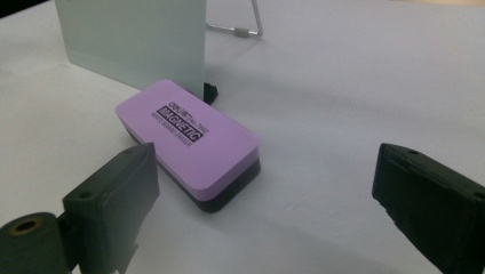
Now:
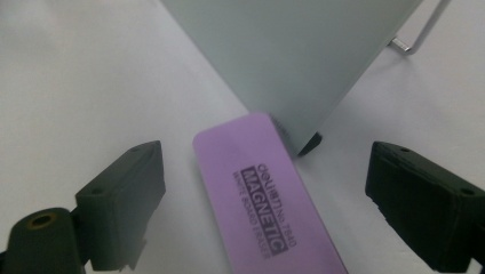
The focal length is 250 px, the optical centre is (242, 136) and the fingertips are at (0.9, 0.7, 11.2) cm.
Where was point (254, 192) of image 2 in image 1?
[169, 117]
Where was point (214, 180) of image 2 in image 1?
[137, 123]
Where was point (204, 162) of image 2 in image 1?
[127, 116]
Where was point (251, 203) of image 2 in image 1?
[169, 123]
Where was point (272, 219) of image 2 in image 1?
[187, 125]
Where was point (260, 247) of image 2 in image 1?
[182, 142]
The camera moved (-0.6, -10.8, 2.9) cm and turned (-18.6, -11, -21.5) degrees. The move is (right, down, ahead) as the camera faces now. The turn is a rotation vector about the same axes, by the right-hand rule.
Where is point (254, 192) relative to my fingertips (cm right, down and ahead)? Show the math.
In image 1: (169, 117)
Lens distortion: small
Without the rotation = (169, 117) rotated by (18.6, 11, 21.5) degrees = (242, 15)
Disparity in y = 15 - 192 = -177 px
Pixels from centre = 15 - 136 = -121 px
Depth = (focal length · move down - pixels from centre · move ahead) / disparity = (250 · (-10.8) - (-121) · 2.9) / (-177) = (-2700 - (-350.9)) / (-177) = -2349.1 / (-177) = 13.3 cm
Right of the camera = (x - centre x) · depth / focal length = (254 - 242) · 13.3 / 250 = 0.6 cm
Down from the camera = (y - centre y) · depth / focal length = (192 - 136) · 13.3 / 250 = 3.0 cm
Offset = (right, down, depth) - fingertips = (0.6, 3.0, 13.3) - (0.9, 0.7, 11.2) = (-0.3, 2.3, 2.1) cm
Between the fingers? no
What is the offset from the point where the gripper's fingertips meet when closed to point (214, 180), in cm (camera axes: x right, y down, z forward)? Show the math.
In image 1: (137, 123)
Lens distortion: small
Without the rotation = (137, 123) rotated by (18.6, 11, 21.5) degrees = (210, 11)
Disparity in y = 11 - 180 = -169 px
Pixels from centre = 11 - 136 = -125 px
Depth = (focal length · move down - pixels from centre · move ahead) / disparity = (250 · (-10.8) - (-125) · 2.9) / (-169) = (-2700 - (-362.5)) / (-169) = -2337.5 / (-169) = 13.8 cm
Right of the camera = (x - centre x) · depth / focal length = (214 - 242) · 13.8 / 250 = -1.5 cm
Down from the camera = (y - centre y) · depth / focal length = (180 - 136) · 13.8 / 250 = 2.4 cm
Offset = (right, down, depth) - fingertips = (-1.5, 2.4, 13.8) - (0.9, 0.7, 11.2) = (-2.4, 1.7, 2.6) cm
Between the fingers? no
